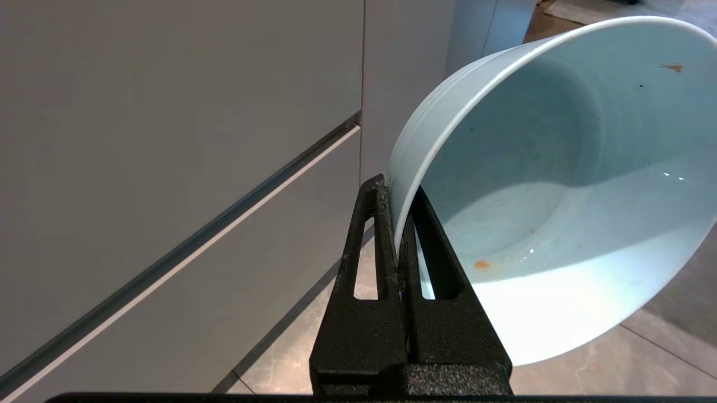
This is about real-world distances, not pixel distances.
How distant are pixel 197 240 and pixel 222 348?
230mm

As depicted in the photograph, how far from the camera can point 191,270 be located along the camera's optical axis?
1.357 feet

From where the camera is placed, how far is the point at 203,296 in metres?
0.455

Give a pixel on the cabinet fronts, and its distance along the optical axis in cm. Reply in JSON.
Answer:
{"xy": [168, 140], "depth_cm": 31.4}

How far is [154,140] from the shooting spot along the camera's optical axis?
0.304 m

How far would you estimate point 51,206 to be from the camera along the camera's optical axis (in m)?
0.262

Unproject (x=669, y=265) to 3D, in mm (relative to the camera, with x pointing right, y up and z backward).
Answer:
(156, -28, -177)

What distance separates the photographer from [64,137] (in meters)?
0.249

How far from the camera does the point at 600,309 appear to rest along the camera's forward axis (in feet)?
0.626

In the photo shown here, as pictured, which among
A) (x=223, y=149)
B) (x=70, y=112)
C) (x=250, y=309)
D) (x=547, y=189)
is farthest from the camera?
(x=250, y=309)

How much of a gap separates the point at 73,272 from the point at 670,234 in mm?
415

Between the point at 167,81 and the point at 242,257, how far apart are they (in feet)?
0.848

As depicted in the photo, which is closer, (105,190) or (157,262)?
(105,190)

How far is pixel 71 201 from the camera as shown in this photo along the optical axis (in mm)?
272

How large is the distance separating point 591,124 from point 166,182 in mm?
333

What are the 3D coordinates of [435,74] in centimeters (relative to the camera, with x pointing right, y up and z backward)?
(15.3, 26.2, -70.2)

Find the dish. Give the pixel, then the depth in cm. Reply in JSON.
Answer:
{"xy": [552, 184], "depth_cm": 20.8}

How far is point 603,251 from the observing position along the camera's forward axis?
0.198 meters

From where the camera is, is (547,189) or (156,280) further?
(156,280)
